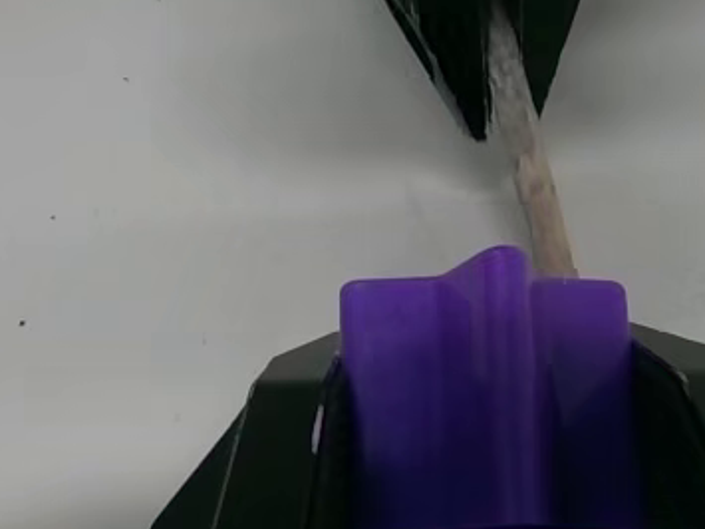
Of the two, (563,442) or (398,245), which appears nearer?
(563,442)

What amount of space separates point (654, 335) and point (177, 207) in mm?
65

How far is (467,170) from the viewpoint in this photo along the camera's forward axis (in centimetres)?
11.1

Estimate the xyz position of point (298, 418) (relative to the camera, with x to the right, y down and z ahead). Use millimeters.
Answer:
(-5, 14, 73)

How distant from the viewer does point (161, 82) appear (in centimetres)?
11.8

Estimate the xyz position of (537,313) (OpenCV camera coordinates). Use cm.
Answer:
(1.9, 0.5, 8.0)

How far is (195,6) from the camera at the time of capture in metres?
0.12

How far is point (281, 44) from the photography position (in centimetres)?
11.8

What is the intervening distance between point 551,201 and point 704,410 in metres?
0.04

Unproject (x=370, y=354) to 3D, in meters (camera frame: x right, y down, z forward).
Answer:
(0.002, 0.010, 0.082)

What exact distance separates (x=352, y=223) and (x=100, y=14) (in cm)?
5.2

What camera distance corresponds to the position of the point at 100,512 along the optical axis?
98 mm

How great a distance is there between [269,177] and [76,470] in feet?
0.15

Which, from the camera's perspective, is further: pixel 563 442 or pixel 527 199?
pixel 527 199

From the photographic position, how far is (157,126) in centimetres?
11.5

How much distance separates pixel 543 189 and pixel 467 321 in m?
0.03

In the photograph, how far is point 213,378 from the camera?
0.10 meters

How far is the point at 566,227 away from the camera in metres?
0.11

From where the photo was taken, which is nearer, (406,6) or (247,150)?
(406,6)

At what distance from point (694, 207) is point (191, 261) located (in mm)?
70

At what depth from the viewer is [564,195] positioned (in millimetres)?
108
